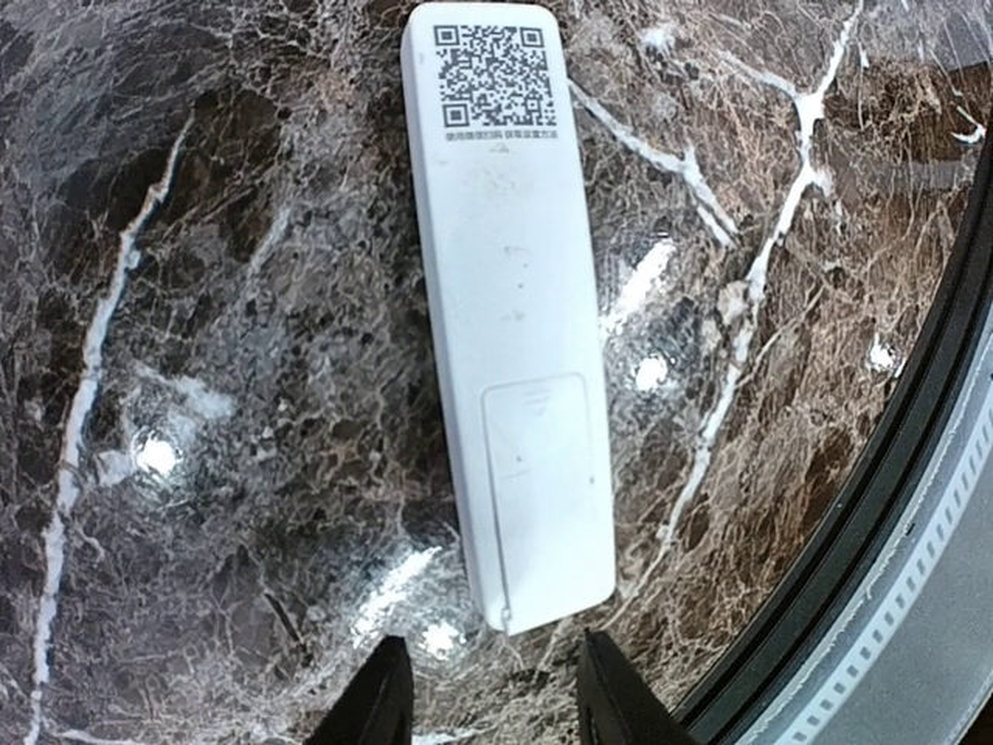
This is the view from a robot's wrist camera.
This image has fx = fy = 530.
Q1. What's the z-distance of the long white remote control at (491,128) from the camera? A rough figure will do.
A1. Its depth is about 104 mm.

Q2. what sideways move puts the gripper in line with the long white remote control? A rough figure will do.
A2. 1 mm to the left, approximately.

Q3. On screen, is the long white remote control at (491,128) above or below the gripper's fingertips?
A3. In the picture, the long white remote control at (491,128) is above the gripper's fingertips.

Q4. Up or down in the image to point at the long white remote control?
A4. Should be up.

